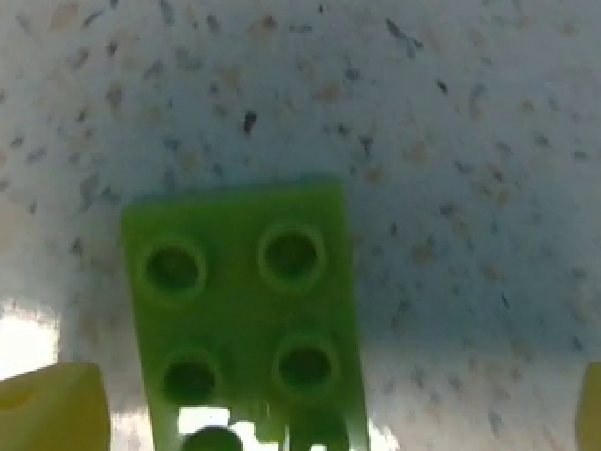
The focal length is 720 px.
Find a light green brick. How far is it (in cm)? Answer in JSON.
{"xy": [234, 327], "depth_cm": 10.0}
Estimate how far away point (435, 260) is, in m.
0.111
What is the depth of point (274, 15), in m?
0.105
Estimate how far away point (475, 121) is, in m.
0.108
